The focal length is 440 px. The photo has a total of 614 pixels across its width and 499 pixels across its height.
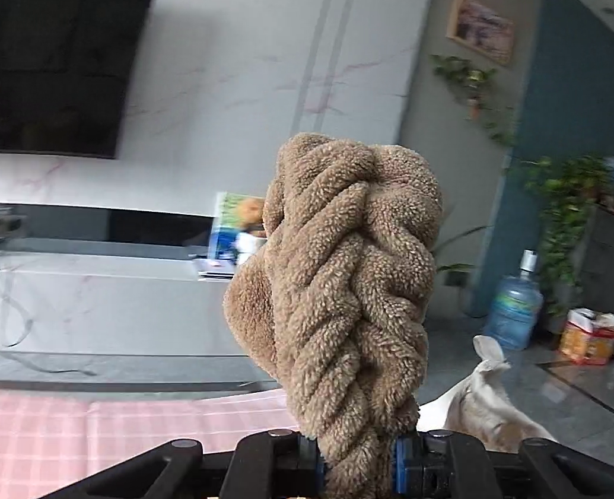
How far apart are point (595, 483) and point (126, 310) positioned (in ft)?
5.167

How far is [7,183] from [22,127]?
9.65 inches

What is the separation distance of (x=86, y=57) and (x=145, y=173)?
522 mm

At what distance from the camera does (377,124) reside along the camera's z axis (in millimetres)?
1942

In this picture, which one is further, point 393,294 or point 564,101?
point 564,101

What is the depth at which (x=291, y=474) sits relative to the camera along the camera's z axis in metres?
0.092

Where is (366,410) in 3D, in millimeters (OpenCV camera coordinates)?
(14, 40, 104)

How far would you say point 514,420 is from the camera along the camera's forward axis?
164 millimetres

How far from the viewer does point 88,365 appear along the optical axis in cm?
139.5

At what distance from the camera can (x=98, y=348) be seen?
4.775 ft

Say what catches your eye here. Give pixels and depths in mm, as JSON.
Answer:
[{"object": "brown towel", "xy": [357, 293], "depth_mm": 114}]

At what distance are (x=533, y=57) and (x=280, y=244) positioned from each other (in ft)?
8.747

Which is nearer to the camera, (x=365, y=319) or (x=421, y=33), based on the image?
(x=365, y=319)

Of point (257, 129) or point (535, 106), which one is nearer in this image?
point (257, 129)

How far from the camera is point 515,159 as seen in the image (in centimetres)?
227.3

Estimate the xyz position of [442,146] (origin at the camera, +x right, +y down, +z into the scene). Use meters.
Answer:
(0.666, -0.533, 2.120)

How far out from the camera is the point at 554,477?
0.069 m

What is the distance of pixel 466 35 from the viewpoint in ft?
6.544
